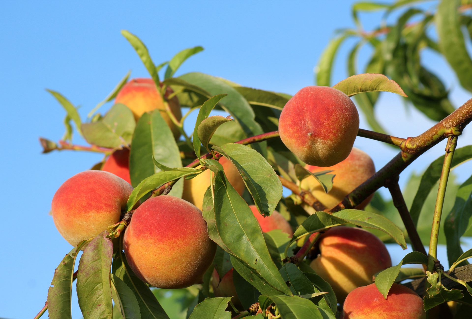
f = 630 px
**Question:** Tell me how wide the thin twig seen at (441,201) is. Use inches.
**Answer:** approximately 0.2 inches

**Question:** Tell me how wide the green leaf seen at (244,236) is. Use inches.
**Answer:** approximately 1.2 inches

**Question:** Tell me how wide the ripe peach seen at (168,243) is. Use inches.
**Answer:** approximately 2.9 inches

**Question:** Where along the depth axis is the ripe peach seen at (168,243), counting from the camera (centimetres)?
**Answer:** approximately 47.4 centimetres

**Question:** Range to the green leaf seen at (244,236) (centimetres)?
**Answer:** approximately 44.0 centimetres

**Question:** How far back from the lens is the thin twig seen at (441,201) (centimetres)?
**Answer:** approximately 47.0 centimetres

